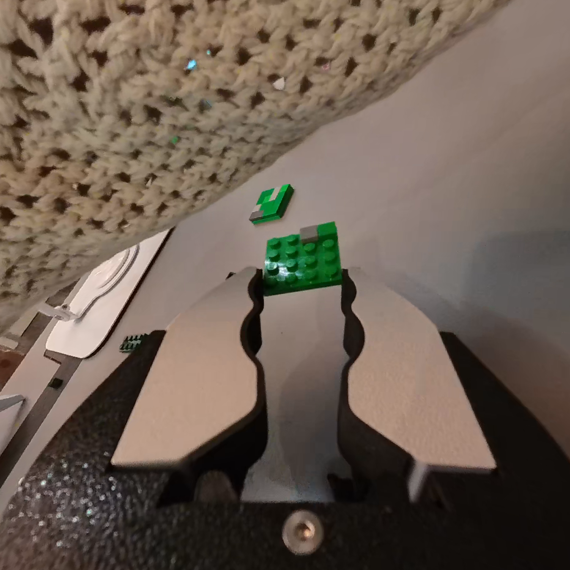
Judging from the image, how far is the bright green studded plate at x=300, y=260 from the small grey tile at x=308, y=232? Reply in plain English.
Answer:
distance from the bright green studded plate at x=300, y=260 to the small grey tile at x=308, y=232 is roughly 14 mm
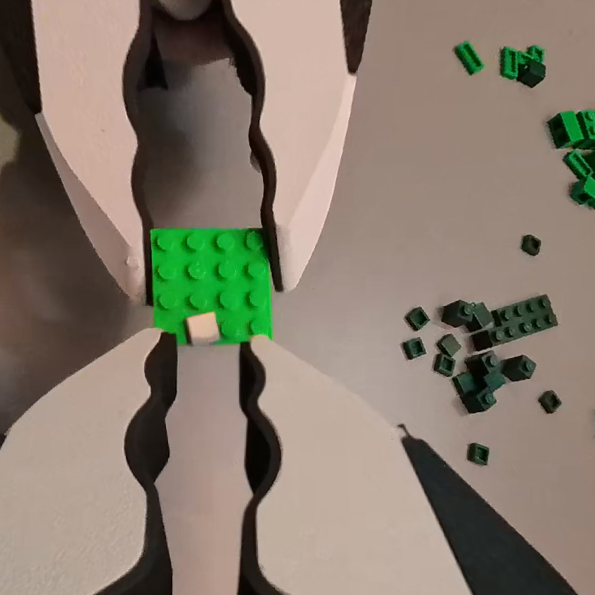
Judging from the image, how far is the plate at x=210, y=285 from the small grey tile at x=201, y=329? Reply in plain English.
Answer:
distance from the plate at x=210, y=285 to the small grey tile at x=201, y=329 is roughly 13 mm
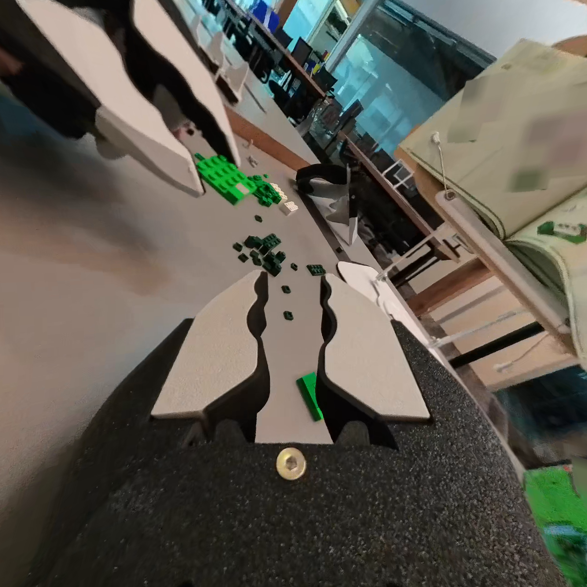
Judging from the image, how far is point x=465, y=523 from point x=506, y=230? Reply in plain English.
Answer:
distance from point x=465, y=523 to point x=506, y=230 is roughly 343 mm
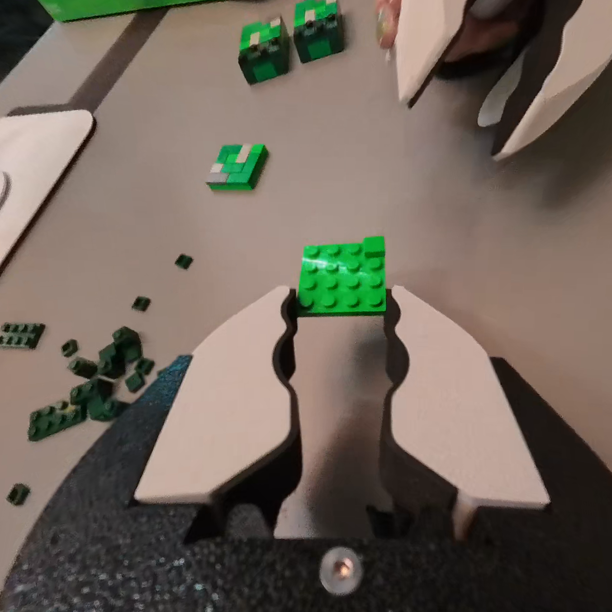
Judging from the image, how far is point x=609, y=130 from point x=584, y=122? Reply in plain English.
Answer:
distance from point x=609, y=130 to point x=584, y=122 is roughly 12 mm
